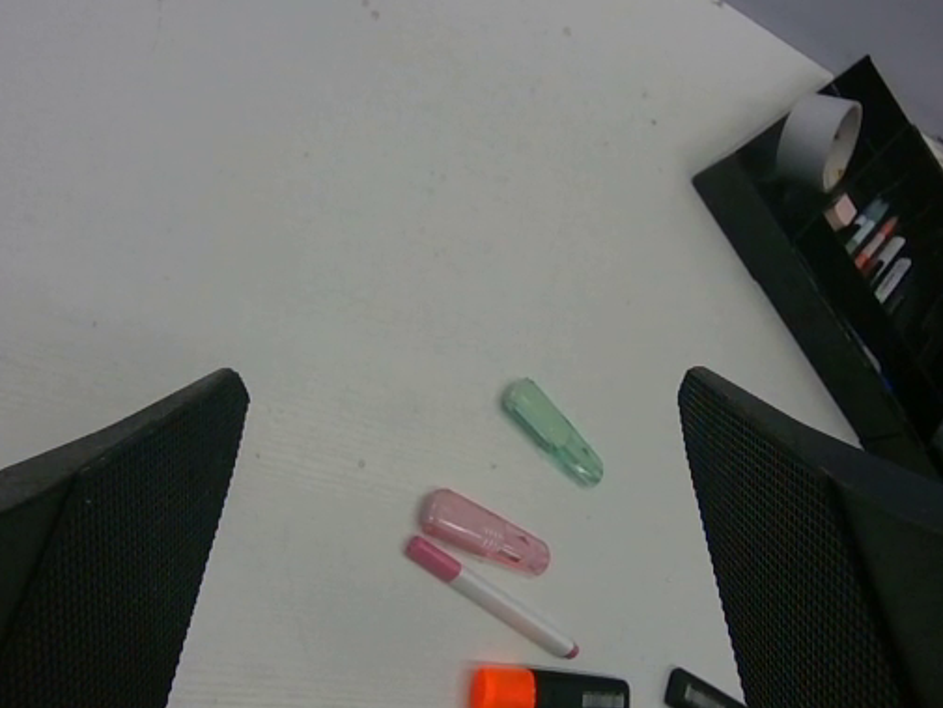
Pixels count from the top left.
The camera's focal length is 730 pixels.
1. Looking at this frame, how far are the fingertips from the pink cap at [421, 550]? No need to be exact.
11 inches
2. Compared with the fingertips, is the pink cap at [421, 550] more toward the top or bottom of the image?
bottom
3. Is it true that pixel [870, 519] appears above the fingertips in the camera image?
no
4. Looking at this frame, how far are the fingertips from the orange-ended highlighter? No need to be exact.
12 inches
